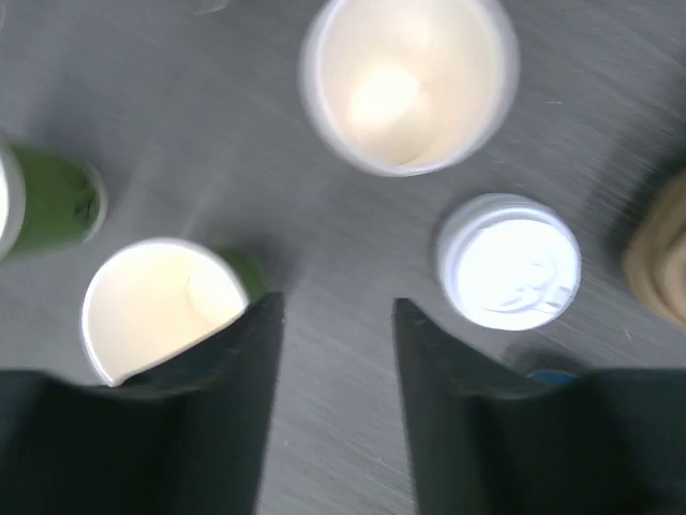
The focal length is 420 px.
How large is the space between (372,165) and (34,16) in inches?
11.83

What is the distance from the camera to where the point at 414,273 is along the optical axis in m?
0.32

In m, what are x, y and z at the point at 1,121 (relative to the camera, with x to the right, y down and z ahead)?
(-0.261, -0.103, 0.316)

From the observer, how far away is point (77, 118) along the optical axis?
0.31 metres

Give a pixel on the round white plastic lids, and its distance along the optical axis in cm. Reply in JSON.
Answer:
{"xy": [509, 275], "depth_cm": 27.9}

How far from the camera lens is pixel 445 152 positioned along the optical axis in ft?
0.62

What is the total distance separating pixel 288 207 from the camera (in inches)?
12.44

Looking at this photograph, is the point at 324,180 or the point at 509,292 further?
the point at 324,180

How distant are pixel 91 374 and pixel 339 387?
7.84 inches

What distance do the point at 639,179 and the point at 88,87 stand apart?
1.363 feet

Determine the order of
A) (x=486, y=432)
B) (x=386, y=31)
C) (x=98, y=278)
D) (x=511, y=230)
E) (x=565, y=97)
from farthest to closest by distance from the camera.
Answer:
(x=565, y=97) → (x=511, y=230) → (x=98, y=278) → (x=386, y=31) → (x=486, y=432)

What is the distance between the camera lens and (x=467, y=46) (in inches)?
7.19

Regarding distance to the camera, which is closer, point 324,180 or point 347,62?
point 347,62

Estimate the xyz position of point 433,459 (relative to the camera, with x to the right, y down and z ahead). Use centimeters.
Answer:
(1.8, 4.2, 8.7)

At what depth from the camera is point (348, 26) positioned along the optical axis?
184 mm

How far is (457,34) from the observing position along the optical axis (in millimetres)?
182

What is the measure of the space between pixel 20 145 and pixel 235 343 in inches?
9.04

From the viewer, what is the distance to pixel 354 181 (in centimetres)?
31.3
